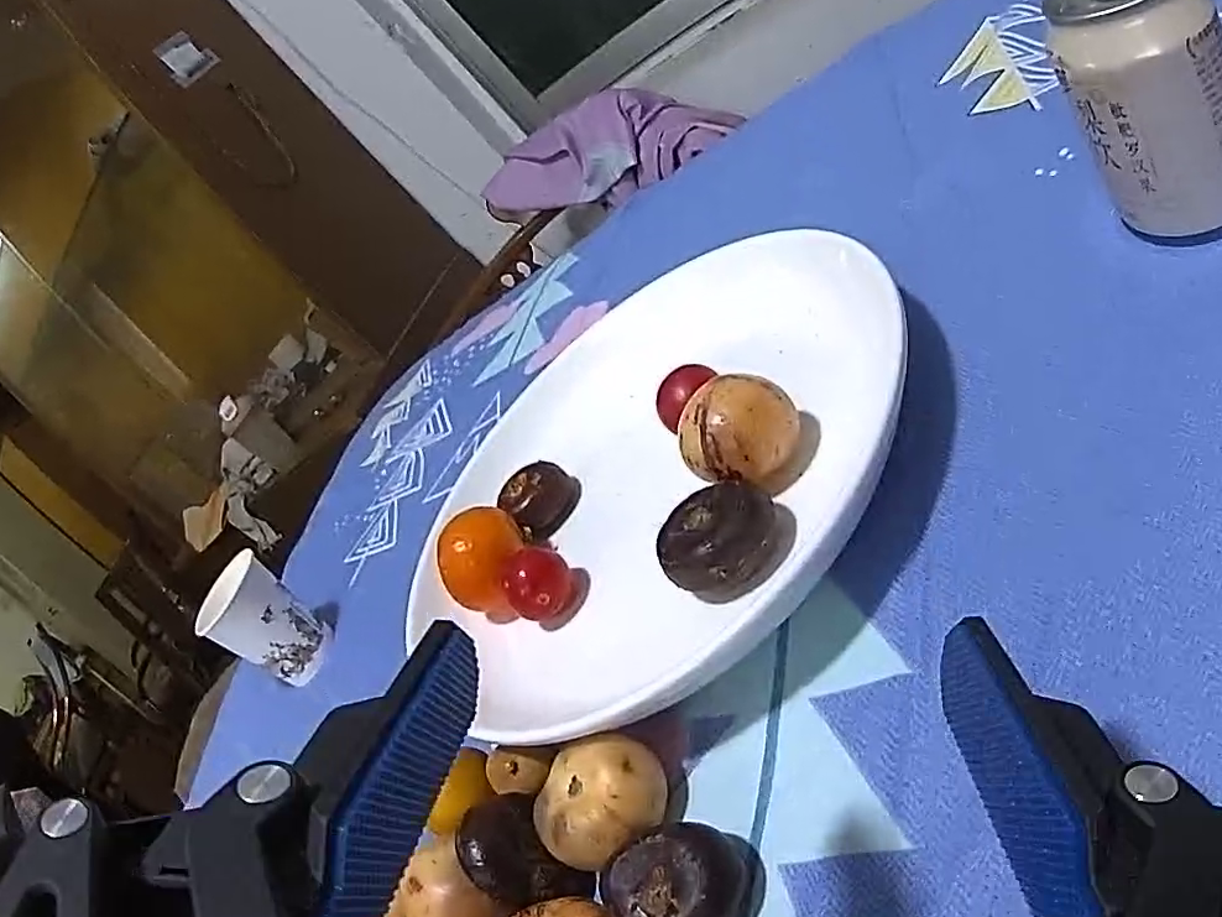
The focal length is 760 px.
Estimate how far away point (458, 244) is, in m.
1.590
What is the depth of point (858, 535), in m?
0.247
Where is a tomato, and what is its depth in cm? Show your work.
Pixel: (476, 540)
Edges: (463, 606), (490, 506)
Size in pixels = √((490 − 463)² + (606 − 506)²) = 104 px
Physical size ≈ 4.5 cm
Distance from the camera = focal length × physical size / size in pixels = 760 × 4.5 / 104 = 32.9 cm
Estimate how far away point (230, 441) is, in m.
1.384
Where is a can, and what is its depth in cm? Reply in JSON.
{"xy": [1150, 82], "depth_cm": 18.9}
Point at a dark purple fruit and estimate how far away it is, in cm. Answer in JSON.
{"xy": [677, 886], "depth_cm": 17.3}
